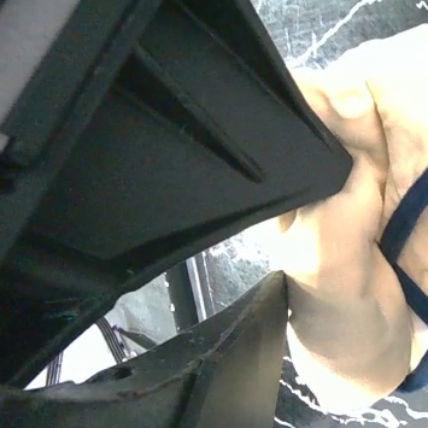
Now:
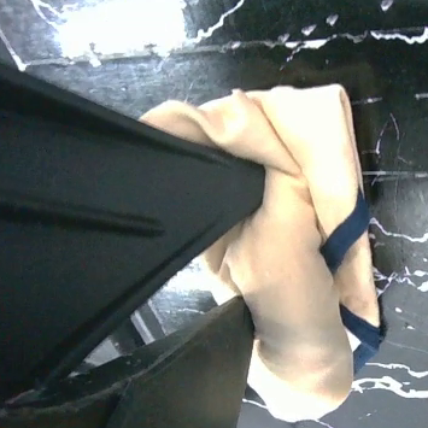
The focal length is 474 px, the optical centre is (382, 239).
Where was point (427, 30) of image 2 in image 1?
out of view
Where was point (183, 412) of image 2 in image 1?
on the gripper
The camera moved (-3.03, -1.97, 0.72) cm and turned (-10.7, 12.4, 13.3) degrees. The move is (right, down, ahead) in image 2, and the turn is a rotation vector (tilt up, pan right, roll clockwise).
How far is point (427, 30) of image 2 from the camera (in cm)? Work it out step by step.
Same point in image 1: out of view, so can't triangulate
Depth by eye ≈ 11.0 cm
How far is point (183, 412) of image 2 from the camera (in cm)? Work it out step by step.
Same point in image 1: it moves with the camera, so can't triangulate
Depth by eye ≈ 9.4 cm
